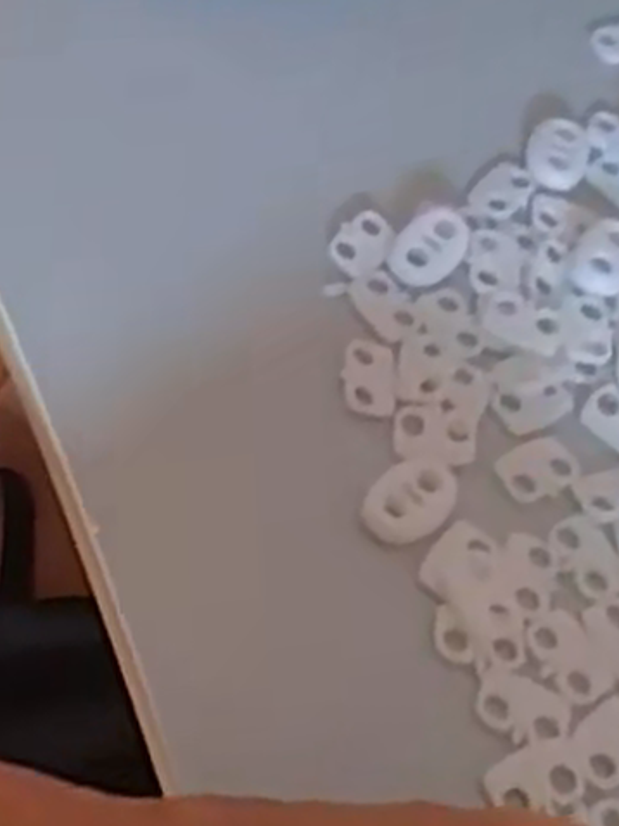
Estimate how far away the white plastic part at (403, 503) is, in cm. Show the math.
Edges: (362, 503), (456, 503)
True span ≈ 2.0 cm
Apparent span = 456 - 362 = 94 px
Focal length ≈ 1350 px
Depth = focal length · true span / apparent span = 1350 · 2.0 / 94 = 28.7 cm
